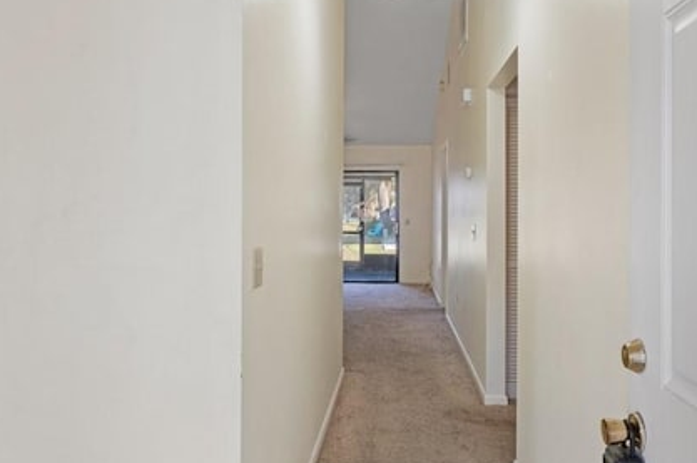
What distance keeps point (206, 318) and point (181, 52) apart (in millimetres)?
676

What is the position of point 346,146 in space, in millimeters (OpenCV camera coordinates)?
(-24, -1476, 9346)

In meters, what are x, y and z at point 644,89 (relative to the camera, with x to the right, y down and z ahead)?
(0.50, -0.24, 0.90)

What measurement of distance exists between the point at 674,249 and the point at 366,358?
162 inches

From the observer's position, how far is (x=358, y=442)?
122 inches

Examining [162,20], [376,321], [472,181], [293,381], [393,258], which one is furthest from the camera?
[393,258]

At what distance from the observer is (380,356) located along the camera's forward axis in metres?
4.85

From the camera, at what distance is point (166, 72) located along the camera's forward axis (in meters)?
1.38

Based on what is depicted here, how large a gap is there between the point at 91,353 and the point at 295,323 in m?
0.90

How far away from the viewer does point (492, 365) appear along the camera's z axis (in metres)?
3.67

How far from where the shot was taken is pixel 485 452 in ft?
9.76

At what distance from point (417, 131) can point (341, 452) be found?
6460 mm

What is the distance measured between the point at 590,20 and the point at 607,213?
60cm

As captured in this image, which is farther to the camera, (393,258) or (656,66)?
(393,258)

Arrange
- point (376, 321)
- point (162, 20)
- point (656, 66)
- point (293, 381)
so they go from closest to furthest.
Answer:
point (656, 66) → point (162, 20) → point (293, 381) → point (376, 321)

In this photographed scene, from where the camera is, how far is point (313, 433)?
2.72 m

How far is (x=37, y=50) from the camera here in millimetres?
1425

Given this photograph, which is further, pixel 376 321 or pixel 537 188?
pixel 376 321

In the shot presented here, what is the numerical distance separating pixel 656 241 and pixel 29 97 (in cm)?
149

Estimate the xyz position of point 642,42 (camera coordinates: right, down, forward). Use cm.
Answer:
(50, -32, 90)

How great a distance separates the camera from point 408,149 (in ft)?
30.6

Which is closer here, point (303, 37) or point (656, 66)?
point (656, 66)

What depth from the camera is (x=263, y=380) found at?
5.50 ft
